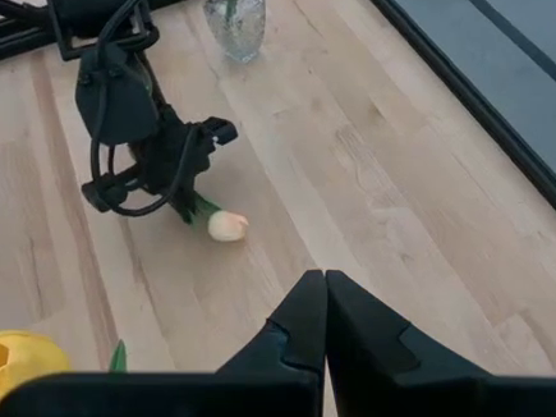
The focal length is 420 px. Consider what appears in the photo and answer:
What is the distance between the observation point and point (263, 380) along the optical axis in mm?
34

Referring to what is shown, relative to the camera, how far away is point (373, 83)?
61.4 cm

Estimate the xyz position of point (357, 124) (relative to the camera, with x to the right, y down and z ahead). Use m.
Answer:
(0.112, -0.118, 0.580)

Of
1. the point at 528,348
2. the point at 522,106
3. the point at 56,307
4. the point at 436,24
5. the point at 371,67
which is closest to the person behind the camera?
the point at 528,348

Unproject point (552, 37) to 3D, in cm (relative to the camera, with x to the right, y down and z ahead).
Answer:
(124.8, -77.4, 183.4)

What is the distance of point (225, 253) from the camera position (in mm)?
499

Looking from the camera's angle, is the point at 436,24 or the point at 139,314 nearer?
the point at 139,314

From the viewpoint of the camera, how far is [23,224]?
535 mm

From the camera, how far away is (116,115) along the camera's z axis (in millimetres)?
357

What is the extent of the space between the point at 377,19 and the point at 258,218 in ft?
1.34

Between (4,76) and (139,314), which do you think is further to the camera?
(4,76)

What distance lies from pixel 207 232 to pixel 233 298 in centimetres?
9.2

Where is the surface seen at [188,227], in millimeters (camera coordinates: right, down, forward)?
(-112, 23, 520)

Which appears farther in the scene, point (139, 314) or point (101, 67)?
point (139, 314)

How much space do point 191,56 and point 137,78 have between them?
0.34 meters

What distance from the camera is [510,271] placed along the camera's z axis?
466 millimetres

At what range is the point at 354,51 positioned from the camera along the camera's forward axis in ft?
2.13

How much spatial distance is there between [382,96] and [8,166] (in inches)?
21.27

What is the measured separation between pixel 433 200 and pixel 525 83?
5.106ft

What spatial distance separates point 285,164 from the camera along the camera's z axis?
1.822ft

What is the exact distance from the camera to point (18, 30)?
0.69 meters

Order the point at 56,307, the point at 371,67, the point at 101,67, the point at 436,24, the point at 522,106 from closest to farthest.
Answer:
1. the point at 101,67
2. the point at 56,307
3. the point at 371,67
4. the point at 522,106
5. the point at 436,24

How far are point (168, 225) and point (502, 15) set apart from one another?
2.06 metres
